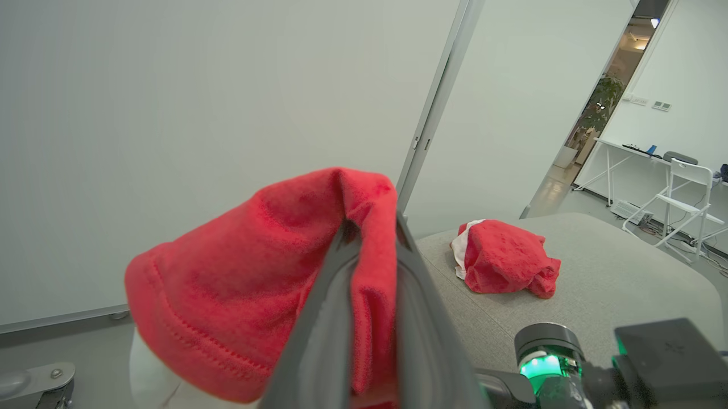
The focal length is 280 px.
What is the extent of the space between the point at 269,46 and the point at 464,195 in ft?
2.742

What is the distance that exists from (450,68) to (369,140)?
295 millimetres

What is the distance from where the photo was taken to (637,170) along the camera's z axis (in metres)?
3.158

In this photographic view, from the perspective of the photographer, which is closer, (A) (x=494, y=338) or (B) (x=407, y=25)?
(A) (x=494, y=338)

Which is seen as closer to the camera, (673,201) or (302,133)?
(302,133)

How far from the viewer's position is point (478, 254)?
1.586ft

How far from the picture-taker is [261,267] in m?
0.098

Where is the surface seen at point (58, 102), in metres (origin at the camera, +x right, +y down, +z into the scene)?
(-0.417, -0.127, 0.354)

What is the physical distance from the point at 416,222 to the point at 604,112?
13.396 ft

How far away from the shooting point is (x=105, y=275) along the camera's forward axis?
1.616ft

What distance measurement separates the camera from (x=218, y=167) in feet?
1.703

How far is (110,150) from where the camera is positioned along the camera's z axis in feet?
1.355

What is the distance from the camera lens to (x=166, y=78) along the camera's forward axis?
0.411m

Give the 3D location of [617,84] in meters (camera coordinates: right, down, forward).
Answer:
(3.137, -1.381, 3.315)

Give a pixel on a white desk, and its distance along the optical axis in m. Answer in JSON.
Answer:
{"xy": [623, 150], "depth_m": 3.292}

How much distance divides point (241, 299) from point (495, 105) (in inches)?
38.56

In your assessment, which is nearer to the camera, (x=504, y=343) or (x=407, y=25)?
(x=504, y=343)

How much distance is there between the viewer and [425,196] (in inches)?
36.63
